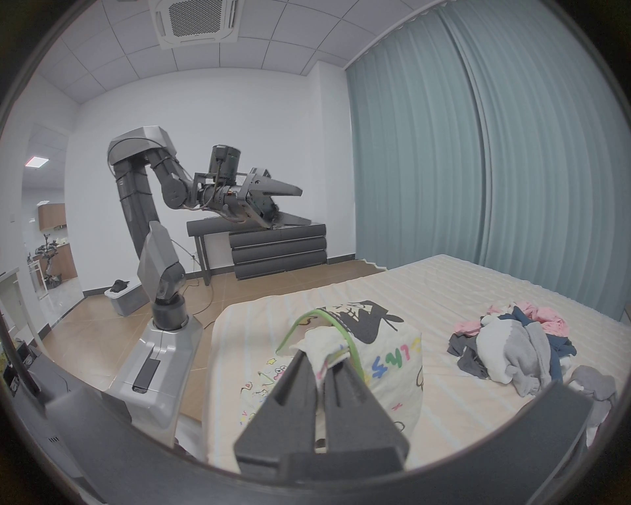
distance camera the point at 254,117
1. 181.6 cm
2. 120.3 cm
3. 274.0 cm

1. 181.6 cm

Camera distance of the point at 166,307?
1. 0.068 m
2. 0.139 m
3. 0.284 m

3. 0.284 m

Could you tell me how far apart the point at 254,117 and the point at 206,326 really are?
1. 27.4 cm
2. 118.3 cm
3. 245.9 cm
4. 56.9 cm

3. 245.9 cm

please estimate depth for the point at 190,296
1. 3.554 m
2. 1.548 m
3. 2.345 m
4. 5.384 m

2. 1.548 m

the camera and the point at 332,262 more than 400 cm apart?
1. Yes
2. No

2. No

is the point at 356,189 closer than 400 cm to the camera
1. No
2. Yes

2. Yes

